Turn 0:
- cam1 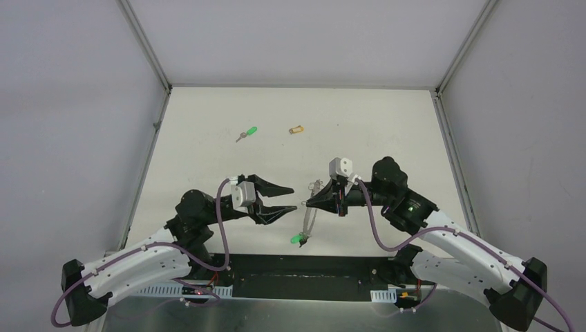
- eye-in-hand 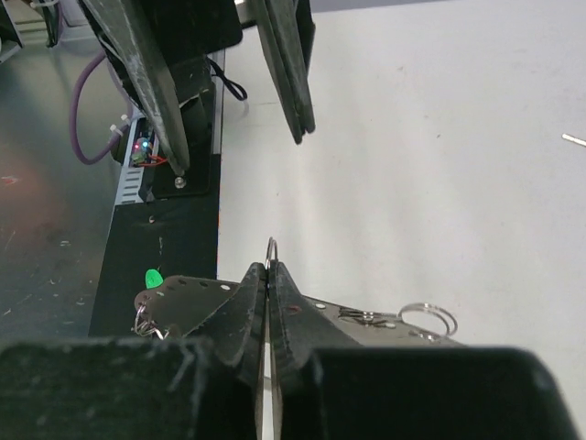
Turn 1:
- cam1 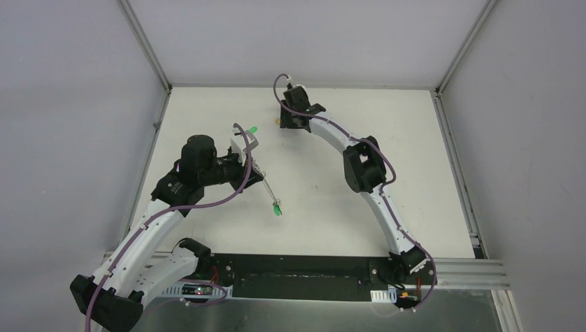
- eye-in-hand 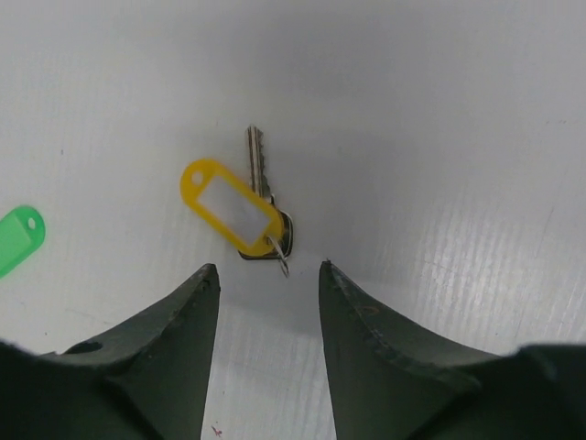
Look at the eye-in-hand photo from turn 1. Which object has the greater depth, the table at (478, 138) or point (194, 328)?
Of the pair the table at (478, 138) and point (194, 328), the one farther out is the table at (478, 138).
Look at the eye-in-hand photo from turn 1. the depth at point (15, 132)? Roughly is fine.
In camera coordinates, point (15, 132) has a depth of 18 centimetres.
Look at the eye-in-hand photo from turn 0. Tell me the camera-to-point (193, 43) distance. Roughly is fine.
The z-distance from the camera to point (193, 43) is 18 centimetres.
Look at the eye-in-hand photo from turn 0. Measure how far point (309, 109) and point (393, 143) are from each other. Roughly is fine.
The distance separating point (309, 109) and point (393, 143) is roughly 38 centimetres.
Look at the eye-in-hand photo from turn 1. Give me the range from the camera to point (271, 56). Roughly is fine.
From where the picture was taken, point (271, 56) is about 15 centimetres away.
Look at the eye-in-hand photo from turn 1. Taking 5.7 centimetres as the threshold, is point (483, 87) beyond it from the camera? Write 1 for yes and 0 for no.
1
